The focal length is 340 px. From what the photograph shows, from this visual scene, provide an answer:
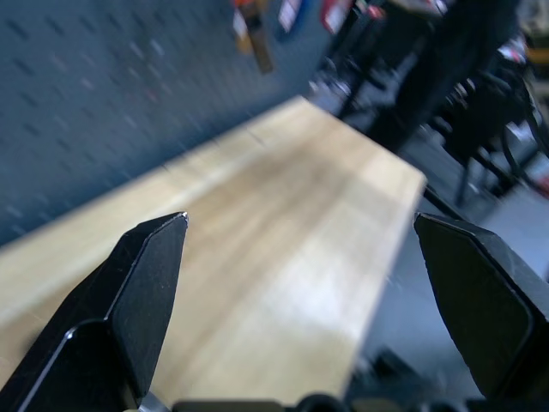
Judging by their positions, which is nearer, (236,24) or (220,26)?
(236,24)

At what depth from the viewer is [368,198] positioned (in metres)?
0.509

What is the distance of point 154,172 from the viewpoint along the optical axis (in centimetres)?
40.7

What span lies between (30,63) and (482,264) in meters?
0.282

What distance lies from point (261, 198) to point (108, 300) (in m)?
0.370

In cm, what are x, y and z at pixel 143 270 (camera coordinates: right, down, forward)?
(-2.8, 1.4, 7.2)

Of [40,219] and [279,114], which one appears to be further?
[279,114]

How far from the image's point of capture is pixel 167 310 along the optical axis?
8.8 cm

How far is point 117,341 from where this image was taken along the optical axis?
0.061 meters

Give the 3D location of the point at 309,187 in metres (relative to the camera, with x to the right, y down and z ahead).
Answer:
(0.050, -0.028, 0.480)

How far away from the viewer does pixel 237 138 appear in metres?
0.513

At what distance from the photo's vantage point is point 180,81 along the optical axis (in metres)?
0.366

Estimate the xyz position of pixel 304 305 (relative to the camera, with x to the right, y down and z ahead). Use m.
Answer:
(0.031, 0.097, 0.333)

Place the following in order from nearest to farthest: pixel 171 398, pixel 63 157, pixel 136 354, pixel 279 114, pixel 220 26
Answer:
1. pixel 136 354
2. pixel 171 398
3. pixel 63 157
4. pixel 220 26
5. pixel 279 114

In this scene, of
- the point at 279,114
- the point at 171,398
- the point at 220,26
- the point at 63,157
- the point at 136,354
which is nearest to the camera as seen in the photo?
the point at 136,354

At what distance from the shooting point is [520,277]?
0.066 m

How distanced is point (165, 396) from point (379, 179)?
0.449 metres

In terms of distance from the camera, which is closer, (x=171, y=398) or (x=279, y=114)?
(x=171, y=398)

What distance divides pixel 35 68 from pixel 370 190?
1.435ft

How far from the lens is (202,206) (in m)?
0.387

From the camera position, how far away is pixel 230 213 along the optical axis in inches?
15.48

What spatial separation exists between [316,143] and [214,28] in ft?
0.892

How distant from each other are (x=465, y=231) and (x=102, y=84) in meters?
0.300
